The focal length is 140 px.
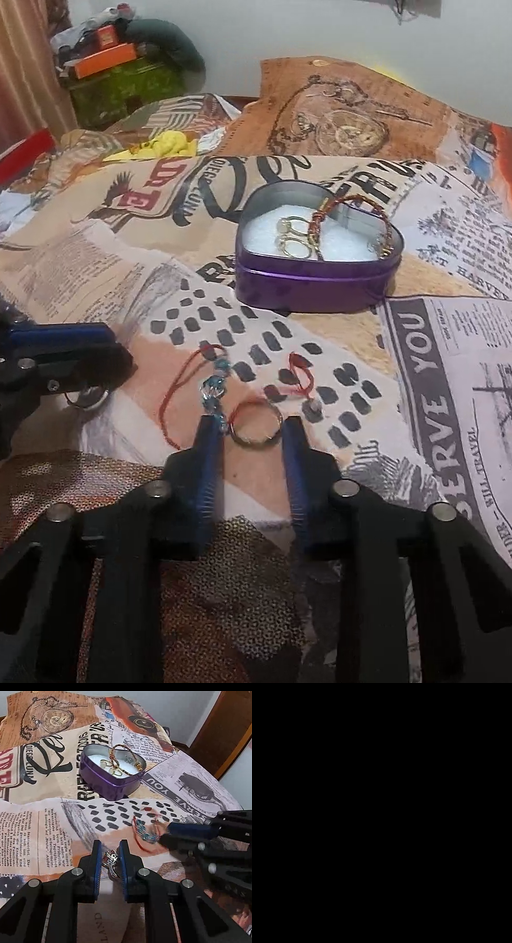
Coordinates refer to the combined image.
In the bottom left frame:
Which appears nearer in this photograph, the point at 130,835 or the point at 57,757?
the point at 130,835

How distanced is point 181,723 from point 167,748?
1.81m

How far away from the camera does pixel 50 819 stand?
0.459ft

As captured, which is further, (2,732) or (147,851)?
(2,732)

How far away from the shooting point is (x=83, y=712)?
410 millimetres

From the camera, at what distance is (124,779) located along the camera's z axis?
0.532 feet

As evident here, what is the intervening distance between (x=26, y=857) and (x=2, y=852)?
1.17 inches

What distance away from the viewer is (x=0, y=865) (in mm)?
92

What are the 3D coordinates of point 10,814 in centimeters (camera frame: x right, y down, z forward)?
(-13.1, -0.1, 12.3)

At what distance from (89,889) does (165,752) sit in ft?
1.19

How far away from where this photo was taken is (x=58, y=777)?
0.624ft

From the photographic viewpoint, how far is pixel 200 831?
138 millimetres

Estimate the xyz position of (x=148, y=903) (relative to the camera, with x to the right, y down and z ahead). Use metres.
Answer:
(0.012, 0.042, 0.060)

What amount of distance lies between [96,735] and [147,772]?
137 millimetres

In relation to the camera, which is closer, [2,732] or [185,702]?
[2,732]

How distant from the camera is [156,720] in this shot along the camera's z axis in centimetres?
148.6

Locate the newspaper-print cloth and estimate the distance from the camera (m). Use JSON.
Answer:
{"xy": [2, 826], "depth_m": 0.110}

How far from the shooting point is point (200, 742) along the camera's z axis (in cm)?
174.6
